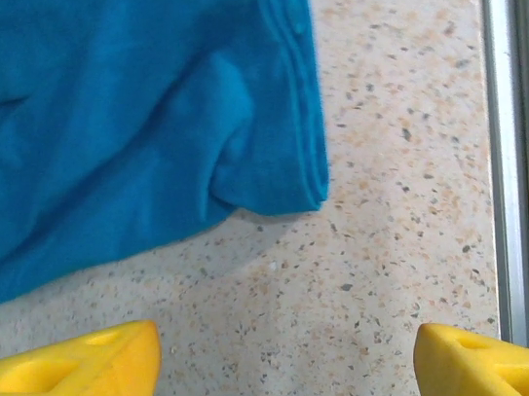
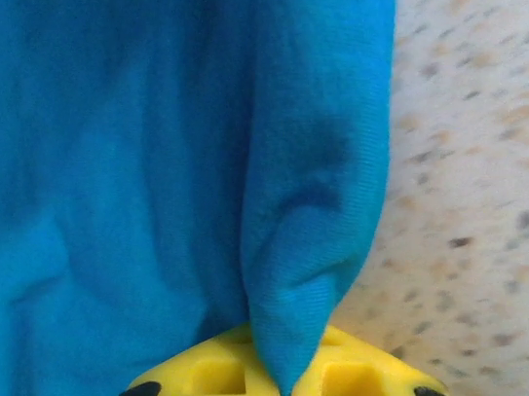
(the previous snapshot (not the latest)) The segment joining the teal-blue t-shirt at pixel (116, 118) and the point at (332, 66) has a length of 3.8 inches.
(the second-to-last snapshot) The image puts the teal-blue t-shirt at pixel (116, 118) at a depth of 6.6 inches.
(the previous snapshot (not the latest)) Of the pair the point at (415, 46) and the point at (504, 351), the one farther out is the point at (415, 46).
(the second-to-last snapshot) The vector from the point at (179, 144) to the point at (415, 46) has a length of 4.2 inches.
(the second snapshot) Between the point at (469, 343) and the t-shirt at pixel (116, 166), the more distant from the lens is the t-shirt at pixel (116, 166).
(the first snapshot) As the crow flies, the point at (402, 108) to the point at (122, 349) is 5.2 inches.
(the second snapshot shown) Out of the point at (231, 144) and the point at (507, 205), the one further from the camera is the point at (231, 144).
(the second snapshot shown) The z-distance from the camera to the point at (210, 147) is 3.5 inches.
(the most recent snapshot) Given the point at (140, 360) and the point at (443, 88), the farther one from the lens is the point at (140, 360).
